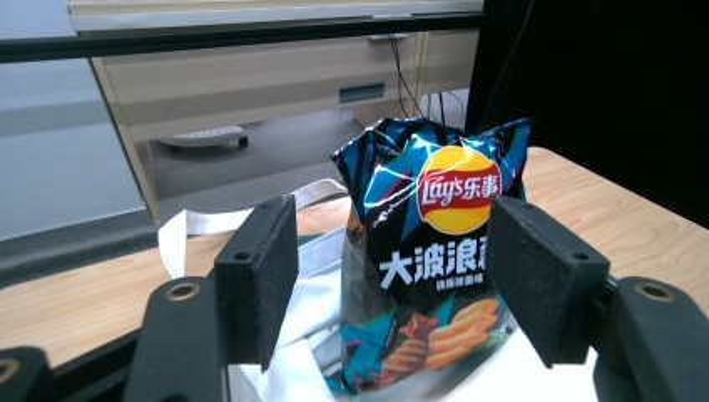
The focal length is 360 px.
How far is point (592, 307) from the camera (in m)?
0.067
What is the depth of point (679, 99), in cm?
110.9
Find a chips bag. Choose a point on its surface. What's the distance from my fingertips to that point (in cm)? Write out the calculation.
Where the fingertips would meet: at (386, 225), depth ≈ 11.4 cm
Chips bag: at (423, 314), depth ≈ 23.6 cm
Ahead = object depth − fingertip depth = 23.6 − 11.4 = 12.2 cm
Right of the fingertips ≈ 3.5 cm
Down from the fingertips ≈ 6.6 cm
Straight-line distance = √(ahead² + right² + down²) = √(12.2² + 3.5² + 6.6²) = 14.3 cm
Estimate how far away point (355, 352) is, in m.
0.253
